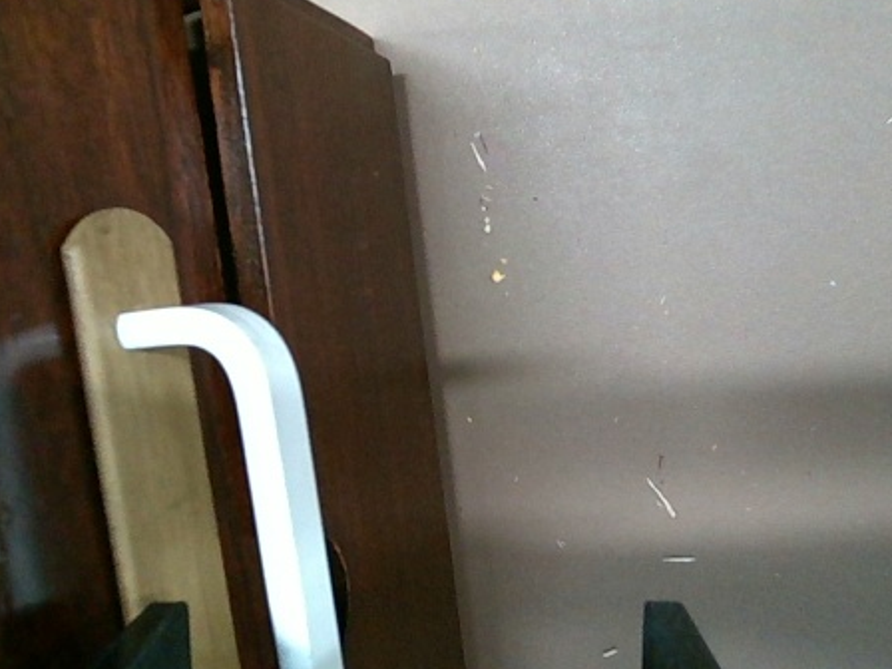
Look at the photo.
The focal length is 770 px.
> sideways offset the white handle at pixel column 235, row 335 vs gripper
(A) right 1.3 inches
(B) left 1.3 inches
B
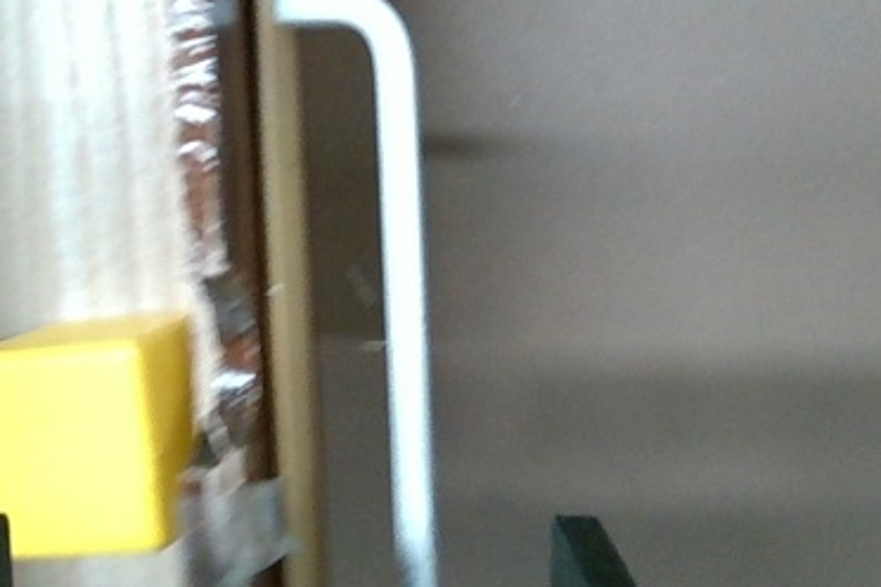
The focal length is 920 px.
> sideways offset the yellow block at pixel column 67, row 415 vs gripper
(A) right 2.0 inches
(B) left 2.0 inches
B
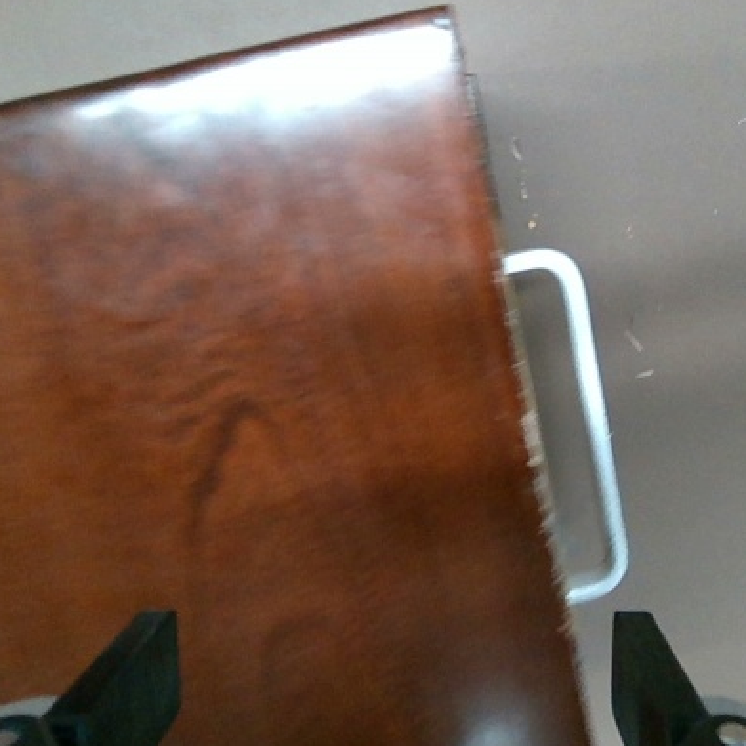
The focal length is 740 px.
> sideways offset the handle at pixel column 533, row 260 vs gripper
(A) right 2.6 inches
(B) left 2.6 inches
A
